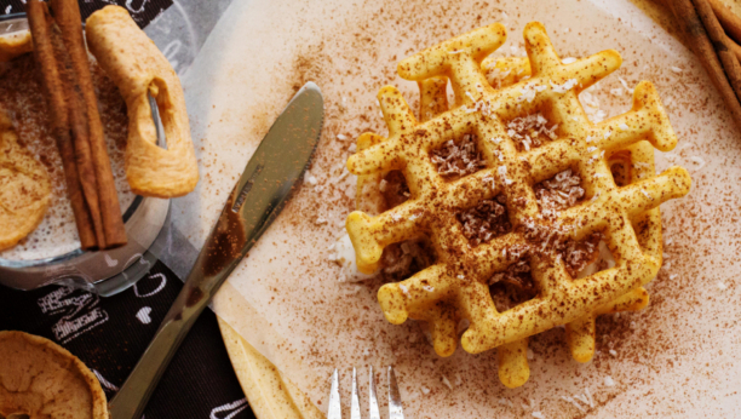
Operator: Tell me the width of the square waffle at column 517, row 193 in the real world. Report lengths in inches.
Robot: Around 4.6 inches.
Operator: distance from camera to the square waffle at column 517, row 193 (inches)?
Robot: Around 9.5 inches.
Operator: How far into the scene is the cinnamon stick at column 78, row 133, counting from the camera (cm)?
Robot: Around 23.7 centimetres.
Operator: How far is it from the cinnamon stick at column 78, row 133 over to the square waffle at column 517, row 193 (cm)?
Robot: Around 14.0 centimetres.
